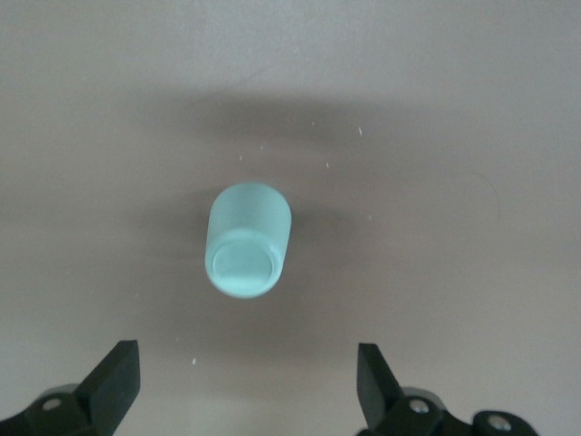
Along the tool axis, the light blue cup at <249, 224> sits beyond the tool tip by 0.11 m.
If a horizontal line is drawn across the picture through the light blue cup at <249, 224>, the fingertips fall below it.
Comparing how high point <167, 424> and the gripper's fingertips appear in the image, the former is lower.
